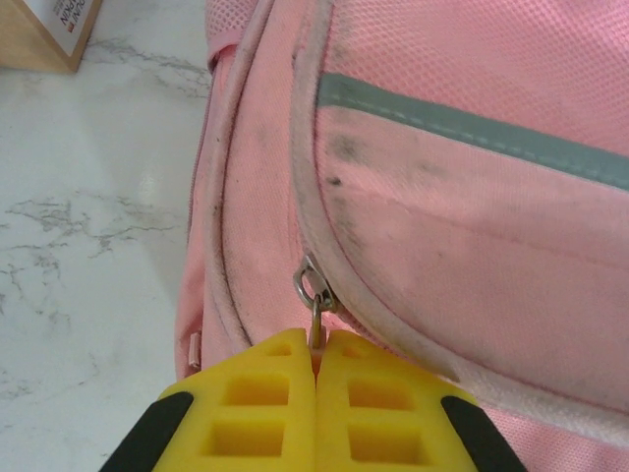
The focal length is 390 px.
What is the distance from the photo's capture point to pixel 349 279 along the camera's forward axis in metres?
0.090

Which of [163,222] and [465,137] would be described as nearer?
[465,137]

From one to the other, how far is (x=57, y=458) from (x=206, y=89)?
0.224m

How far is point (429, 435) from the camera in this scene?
0.055 m

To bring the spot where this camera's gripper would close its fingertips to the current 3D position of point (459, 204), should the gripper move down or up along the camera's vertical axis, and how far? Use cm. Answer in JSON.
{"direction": "up", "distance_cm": 3.8}

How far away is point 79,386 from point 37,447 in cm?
3.3

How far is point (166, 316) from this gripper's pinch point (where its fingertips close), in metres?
0.143

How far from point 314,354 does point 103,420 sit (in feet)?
0.573

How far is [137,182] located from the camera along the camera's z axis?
233 mm

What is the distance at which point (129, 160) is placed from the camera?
237 mm

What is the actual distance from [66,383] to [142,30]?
229 millimetres

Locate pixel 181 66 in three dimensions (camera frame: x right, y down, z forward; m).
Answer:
(-0.088, -0.113, 0.256)

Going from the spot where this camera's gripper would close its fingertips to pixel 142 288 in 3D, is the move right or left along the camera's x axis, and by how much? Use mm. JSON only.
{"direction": "left", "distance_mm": 97}

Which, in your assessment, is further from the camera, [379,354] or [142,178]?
[142,178]

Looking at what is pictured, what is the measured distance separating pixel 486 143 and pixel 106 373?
0.210 metres

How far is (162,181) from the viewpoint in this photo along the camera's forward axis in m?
0.233

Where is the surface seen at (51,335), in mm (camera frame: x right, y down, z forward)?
(-143, 55, 208)

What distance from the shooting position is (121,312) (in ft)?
0.694

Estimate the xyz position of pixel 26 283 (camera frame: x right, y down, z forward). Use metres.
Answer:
(-0.162, 0.028, 0.215)

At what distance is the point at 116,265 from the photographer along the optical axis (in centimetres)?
21.9

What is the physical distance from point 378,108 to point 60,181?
215mm

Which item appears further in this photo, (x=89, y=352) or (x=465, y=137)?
(x=89, y=352)

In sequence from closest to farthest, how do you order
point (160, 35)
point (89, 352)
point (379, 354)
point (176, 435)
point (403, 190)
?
point (176, 435) < point (379, 354) < point (403, 190) < point (89, 352) < point (160, 35)

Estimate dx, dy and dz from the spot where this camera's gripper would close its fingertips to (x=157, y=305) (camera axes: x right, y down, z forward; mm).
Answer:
(-87, 10, 118)

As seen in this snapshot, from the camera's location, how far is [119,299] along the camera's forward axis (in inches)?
8.40

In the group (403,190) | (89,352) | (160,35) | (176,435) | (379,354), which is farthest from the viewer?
(160,35)

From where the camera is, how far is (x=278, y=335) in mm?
86
